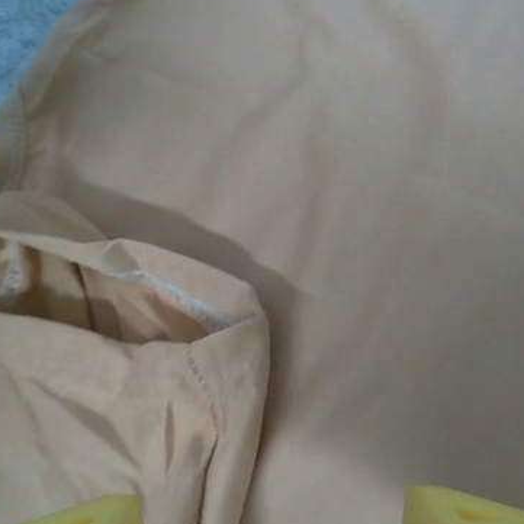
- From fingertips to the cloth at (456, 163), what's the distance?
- Something like 0.101 metres.
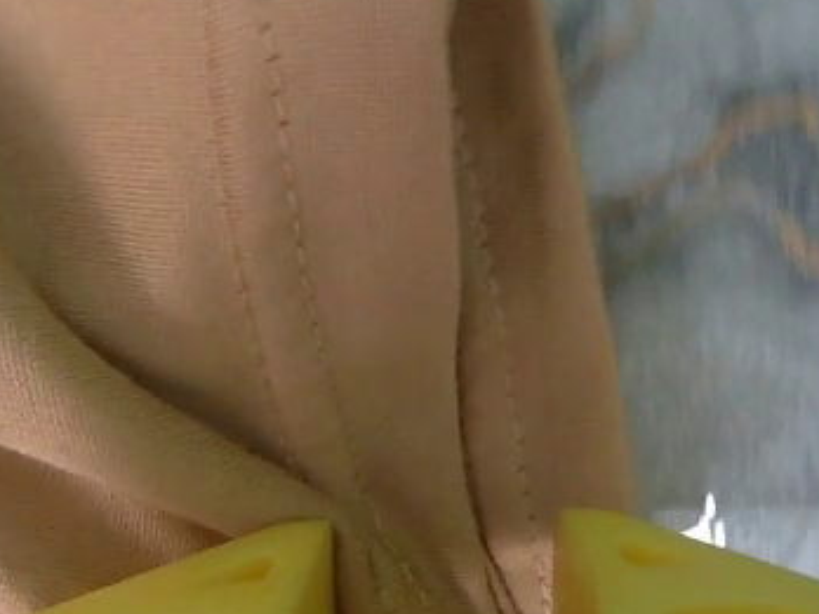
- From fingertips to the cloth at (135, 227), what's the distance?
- Something like 0.045 metres.
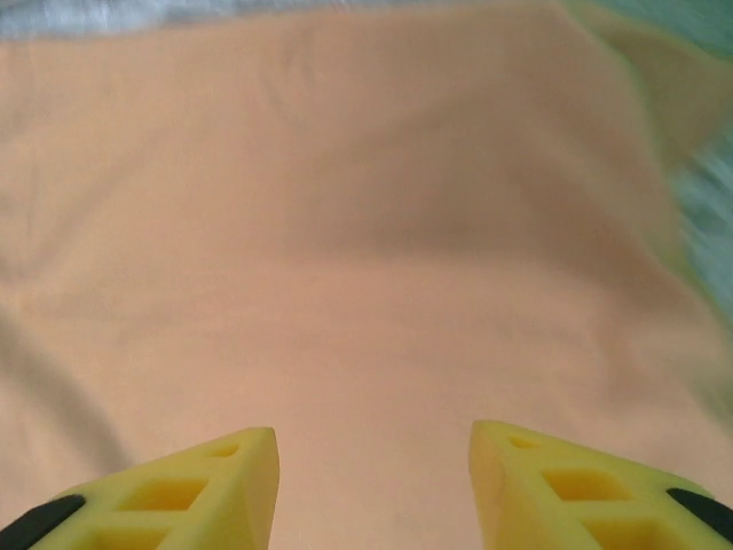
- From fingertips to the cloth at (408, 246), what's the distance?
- Something like 0.074 metres.
